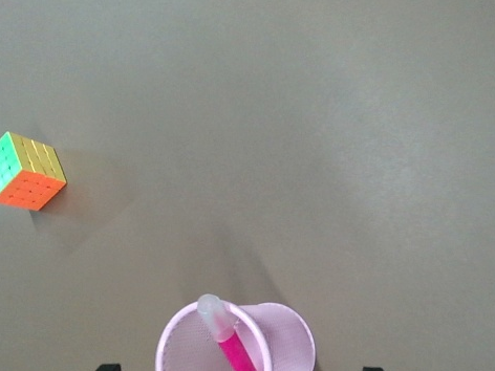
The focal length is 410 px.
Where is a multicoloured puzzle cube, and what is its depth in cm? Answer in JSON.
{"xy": [20, 169], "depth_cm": 43.9}
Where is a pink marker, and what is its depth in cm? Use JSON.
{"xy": [220, 322], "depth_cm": 26.7}
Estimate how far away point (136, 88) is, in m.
0.46
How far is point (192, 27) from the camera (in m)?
0.44
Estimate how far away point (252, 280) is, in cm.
36.8
